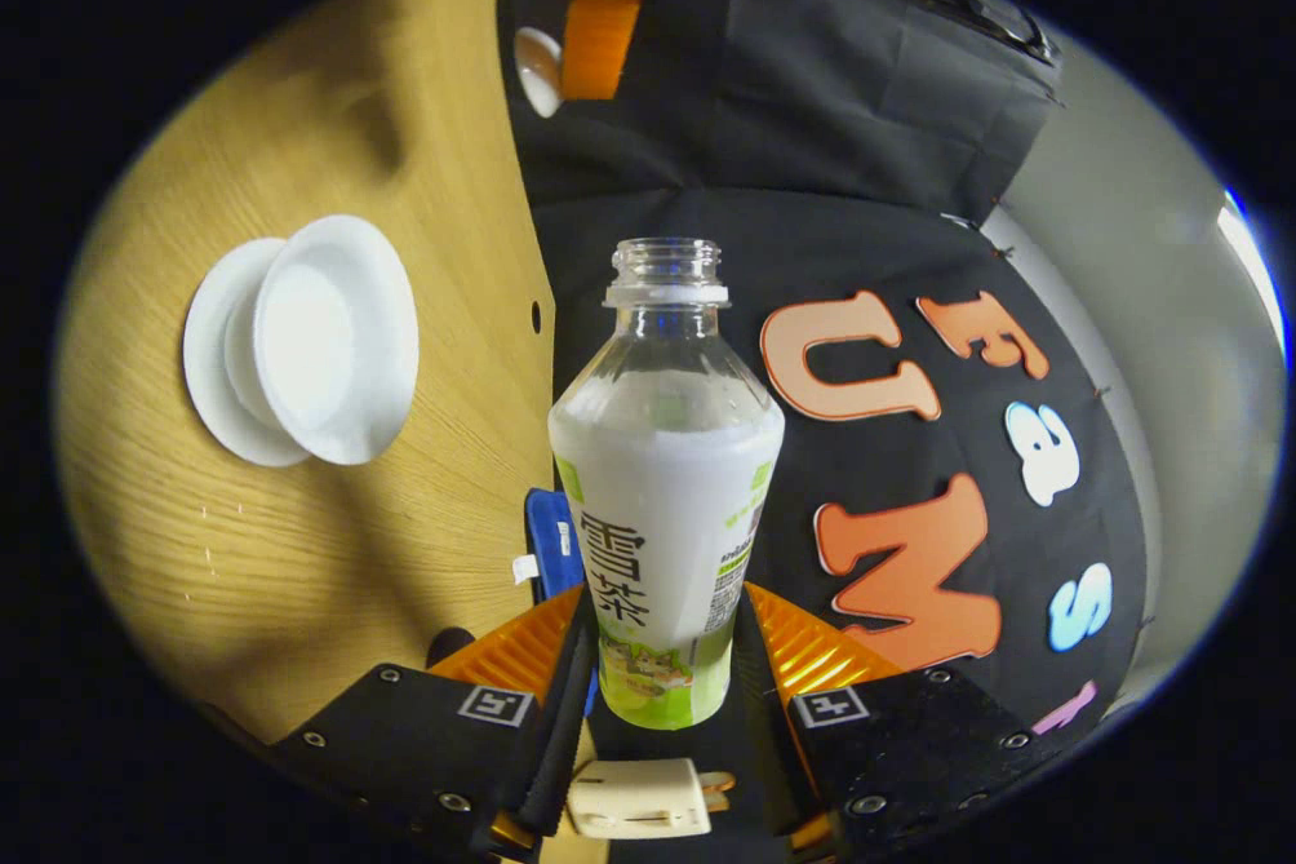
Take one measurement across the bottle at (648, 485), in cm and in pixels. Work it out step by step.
Actual span ≈ 4.8 cm
Edges: (570, 501), (775, 460)
Apparent span = √((775 - 570)² + (501 - 460)²) = 209 px
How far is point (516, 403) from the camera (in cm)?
47.0
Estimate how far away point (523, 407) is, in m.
0.50
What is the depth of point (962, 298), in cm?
76.6
